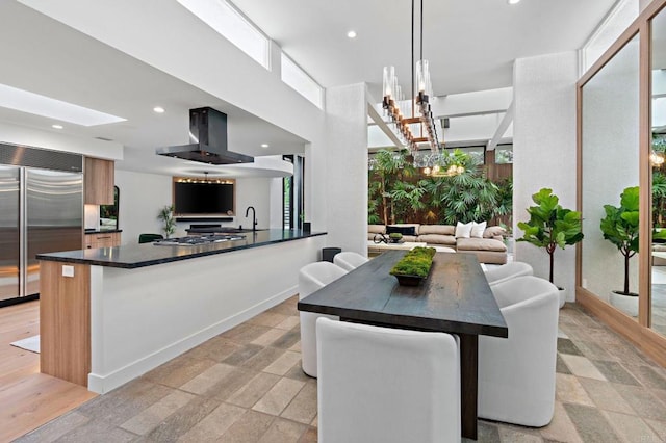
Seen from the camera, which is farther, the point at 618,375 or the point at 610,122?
the point at 610,122

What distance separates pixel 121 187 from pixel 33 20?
6937 mm

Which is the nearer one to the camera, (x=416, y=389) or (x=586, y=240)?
(x=416, y=389)

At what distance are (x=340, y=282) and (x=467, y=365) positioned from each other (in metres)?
0.83

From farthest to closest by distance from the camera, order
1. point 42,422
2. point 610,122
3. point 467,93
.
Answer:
point 467,93 → point 610,122 → point 42,422

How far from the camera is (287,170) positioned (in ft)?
27.6

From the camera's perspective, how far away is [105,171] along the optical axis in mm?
5367

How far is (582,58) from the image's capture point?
4.23 meters

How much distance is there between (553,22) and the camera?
11.9 feet

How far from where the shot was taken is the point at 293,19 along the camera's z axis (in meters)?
3.53

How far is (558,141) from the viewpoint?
433 cm

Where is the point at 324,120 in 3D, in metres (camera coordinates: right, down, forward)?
(-0.15, -1.69, 5.40)

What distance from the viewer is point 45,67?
238cm

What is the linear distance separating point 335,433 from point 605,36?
493 cm

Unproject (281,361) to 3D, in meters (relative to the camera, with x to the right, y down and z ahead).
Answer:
(-0.41, 1.11, 2.58)

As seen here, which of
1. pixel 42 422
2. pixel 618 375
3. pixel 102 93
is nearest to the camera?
pixel 42 422

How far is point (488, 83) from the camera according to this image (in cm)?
525

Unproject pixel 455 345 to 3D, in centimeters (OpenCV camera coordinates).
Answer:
(44, 45, 117)

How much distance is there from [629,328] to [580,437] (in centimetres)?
197

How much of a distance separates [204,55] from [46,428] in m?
2.83

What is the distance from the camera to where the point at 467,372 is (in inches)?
67.2

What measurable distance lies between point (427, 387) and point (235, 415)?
126 cm

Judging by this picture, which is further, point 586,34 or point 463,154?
point 463,154
